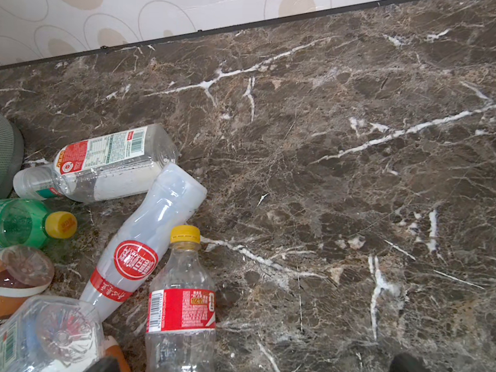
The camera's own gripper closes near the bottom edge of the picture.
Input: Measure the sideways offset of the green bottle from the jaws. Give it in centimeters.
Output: left by 28.6 centimeters
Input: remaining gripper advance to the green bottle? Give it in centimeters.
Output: 21.7 centimeters
